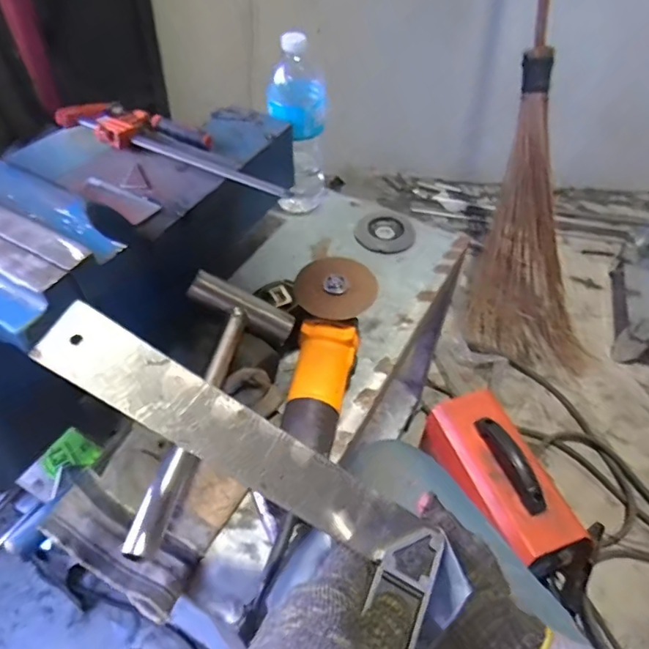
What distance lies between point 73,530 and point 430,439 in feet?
2.42

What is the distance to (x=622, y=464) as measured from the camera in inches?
44.86

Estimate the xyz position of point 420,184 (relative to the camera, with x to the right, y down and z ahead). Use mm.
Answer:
(330, -478, 1778)

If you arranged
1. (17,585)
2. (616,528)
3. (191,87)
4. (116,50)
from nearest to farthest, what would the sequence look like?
1. (17,585)
2. (616,528)
3. (116,50)
4. (191,87)

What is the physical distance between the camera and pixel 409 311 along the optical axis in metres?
0.69

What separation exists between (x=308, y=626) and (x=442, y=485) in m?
0.30

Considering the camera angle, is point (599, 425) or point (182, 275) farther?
point (599, 425)

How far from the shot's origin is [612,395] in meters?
1.26

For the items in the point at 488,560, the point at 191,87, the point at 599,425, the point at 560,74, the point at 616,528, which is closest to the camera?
the point at 488,560

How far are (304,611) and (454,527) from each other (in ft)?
0.45

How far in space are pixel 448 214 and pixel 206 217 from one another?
1.30 m

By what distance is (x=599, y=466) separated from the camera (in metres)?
1.14

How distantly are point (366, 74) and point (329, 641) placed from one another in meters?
1.84

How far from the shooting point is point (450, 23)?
148.4 centimetres

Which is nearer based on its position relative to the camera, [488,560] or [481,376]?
[488,560]

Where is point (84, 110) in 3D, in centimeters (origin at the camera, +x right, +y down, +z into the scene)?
(-28.4, -25.3, 61.4)

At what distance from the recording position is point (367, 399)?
0.61 metres

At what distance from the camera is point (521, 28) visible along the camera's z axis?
140.8 centimetres

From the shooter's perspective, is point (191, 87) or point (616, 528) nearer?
point (616, 528)

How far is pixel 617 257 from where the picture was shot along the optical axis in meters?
1.61

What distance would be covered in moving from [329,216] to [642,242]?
118.5 centimetres

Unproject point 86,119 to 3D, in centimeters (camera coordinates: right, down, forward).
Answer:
(-27.5, -23.7, 59.9)

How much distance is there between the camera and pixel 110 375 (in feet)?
1.04
